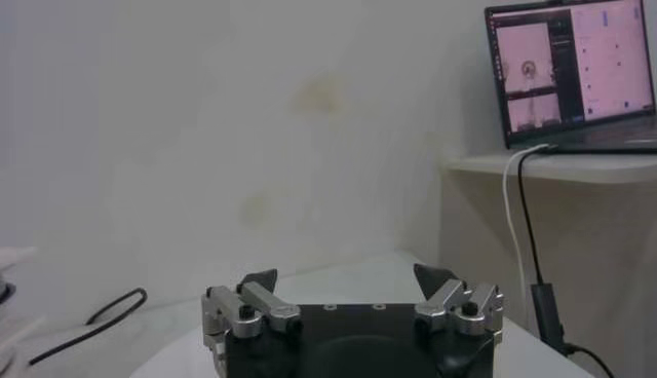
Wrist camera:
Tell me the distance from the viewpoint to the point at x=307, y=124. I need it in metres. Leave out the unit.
0.63
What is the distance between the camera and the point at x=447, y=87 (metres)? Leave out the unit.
0.69
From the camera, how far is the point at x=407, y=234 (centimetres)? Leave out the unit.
70
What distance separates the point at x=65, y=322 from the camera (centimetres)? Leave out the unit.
58
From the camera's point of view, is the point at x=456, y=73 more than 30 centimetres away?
yes
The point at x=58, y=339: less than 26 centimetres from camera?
no
